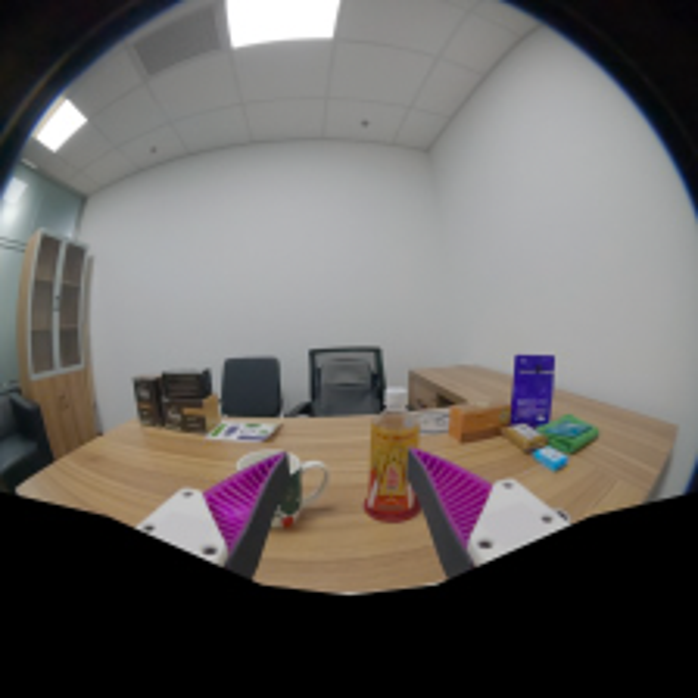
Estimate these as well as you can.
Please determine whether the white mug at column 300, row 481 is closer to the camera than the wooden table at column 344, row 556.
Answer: no
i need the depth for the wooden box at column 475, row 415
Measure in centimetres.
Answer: 56.8 centimetres, roughly.
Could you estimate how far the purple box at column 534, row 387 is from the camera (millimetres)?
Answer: Around 582 millimetres.
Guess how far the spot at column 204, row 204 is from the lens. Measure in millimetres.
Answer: Around 1643 millimetres.
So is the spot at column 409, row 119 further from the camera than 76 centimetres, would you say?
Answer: yes
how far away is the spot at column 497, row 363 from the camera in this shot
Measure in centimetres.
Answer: The depth is 140.0 centimetres.
